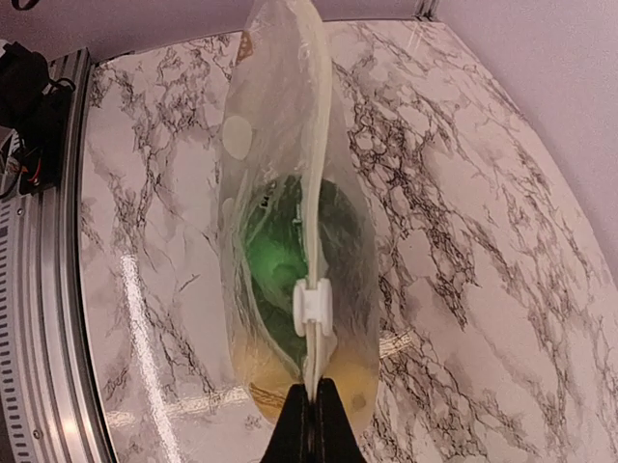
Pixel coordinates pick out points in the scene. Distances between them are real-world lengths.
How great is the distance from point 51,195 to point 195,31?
0.392m

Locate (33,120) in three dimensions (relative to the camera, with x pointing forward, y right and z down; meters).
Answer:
(0.320, -0.349, -0.142)

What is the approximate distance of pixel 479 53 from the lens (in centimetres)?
54.4

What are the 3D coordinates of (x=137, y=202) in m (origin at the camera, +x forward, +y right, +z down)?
(0.351, -0.188, -0.031)

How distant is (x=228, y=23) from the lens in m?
0.535

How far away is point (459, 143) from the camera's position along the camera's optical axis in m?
0.430

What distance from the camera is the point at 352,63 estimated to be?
48.1cm

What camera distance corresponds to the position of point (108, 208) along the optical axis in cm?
34.5

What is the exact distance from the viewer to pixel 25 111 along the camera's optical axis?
0.978ft

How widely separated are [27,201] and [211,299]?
0.975 ft

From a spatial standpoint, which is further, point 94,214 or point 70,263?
point 94,214

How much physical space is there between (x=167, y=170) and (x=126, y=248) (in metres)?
0.106

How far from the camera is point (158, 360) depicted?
0.932 feet

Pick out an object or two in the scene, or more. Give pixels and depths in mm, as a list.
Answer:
- slider (313, 309): 80 mm

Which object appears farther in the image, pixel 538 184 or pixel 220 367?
pixel 538 184

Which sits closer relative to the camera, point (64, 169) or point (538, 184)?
point (64, 169)

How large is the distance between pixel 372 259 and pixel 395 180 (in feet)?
0.362

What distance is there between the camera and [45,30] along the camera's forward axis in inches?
16.28
